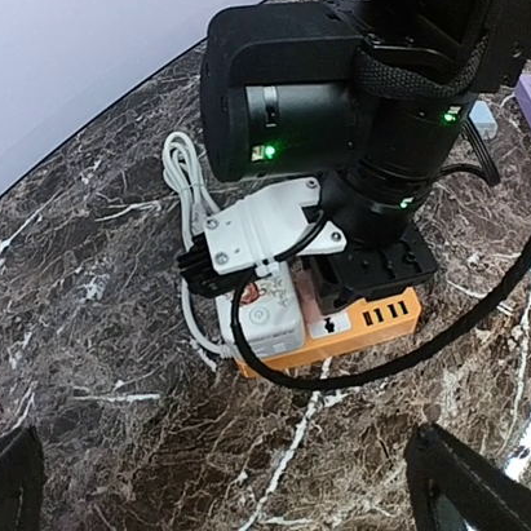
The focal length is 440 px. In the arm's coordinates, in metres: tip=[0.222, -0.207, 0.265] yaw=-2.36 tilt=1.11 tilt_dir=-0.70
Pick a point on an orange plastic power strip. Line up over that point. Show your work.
Orange plastic power strip: at (389, 318)
Spot straight below the gripper: (288, 505)
Offset right in the picture ≈ 0.093 m
Offset up in the picture ≈ 0.135 m
Picture right, in the arm's axes = (cos(yaw), sin(yaw)) = (cos(-2.36), sin(-2.36)) = (-0.710, -0.704)
Picture up, in the arm's axes = (-sin(yaw), cos(yaw)) = (0.704, -0.710)
Move = offset right × picture right + offset up × picture up = 0.093 × (-0.710, -0.704) + 0.135 × (0.704, -0.710) = (0.029, -0.161) m
New position = tip + move = (0.222, -0.207) + (0.029, -0.161) = (0.251, -0.368) m
Distance to move = √(0.029² + (-0.161)²) = 0.164 m
Lined up to begin with (within 0.02 m)? 0.164 ≥ 0.02, so no
